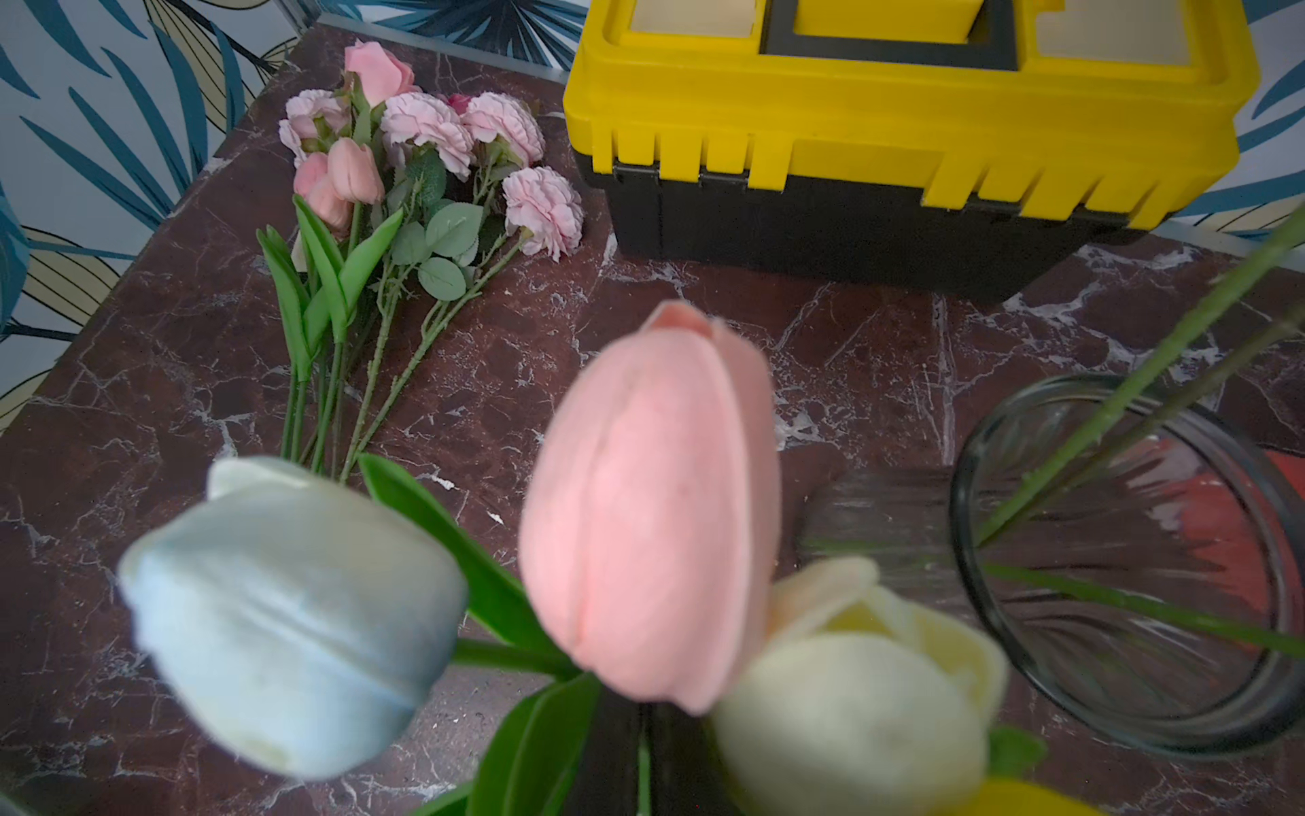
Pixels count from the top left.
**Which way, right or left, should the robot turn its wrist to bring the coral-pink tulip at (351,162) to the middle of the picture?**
Left.

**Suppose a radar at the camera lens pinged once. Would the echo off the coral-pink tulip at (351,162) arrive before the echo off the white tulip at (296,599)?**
No.

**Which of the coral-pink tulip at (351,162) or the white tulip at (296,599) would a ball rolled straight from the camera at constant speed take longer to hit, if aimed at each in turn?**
The coral-pink tulip.

